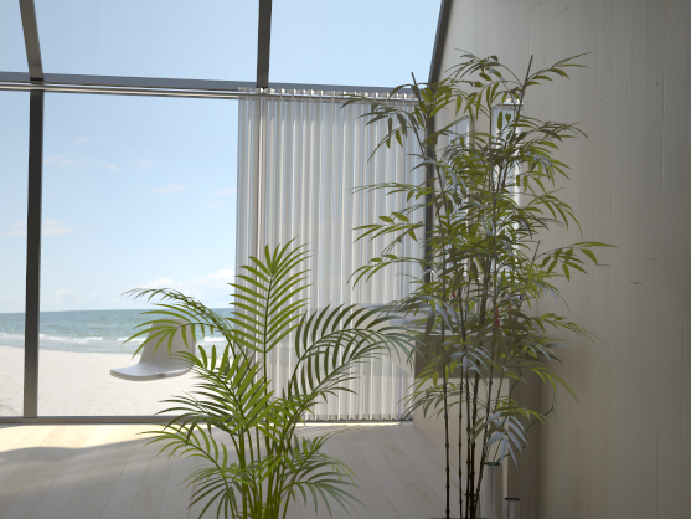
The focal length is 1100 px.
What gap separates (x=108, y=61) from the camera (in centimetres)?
1692

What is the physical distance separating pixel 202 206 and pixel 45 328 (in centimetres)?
296

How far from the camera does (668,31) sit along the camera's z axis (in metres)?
3.22

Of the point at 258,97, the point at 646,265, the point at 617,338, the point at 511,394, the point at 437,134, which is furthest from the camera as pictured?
the point at 258,97

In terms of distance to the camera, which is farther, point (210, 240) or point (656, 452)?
point (210, 240)

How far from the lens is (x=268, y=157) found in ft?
22.6

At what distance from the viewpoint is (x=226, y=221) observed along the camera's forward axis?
17188mm

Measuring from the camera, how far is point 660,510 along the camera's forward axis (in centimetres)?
323

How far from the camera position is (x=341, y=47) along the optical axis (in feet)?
56.2

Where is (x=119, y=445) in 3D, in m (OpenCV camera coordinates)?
(-1.25, 1.03, 6.21)

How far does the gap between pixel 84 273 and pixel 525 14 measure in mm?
13027

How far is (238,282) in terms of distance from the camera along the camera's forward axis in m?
6.90

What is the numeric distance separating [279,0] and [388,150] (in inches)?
424

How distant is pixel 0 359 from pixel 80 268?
174cm

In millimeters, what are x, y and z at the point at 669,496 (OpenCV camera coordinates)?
(944, 689, 3168)

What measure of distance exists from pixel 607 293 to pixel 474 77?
244 centimetres

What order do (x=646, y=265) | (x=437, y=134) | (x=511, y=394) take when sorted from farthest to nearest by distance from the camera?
1. (x=511, y=394)
2. (x=646, y=265)
3. (x=437, y=134)

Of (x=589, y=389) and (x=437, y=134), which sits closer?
(x=437, y=134)

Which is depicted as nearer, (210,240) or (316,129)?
(316,129)

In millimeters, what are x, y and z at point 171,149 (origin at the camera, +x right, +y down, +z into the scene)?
(-2672, -1698, 17100)

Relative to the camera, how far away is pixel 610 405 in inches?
145

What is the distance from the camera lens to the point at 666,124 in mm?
3218

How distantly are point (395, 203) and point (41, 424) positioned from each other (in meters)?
2.57
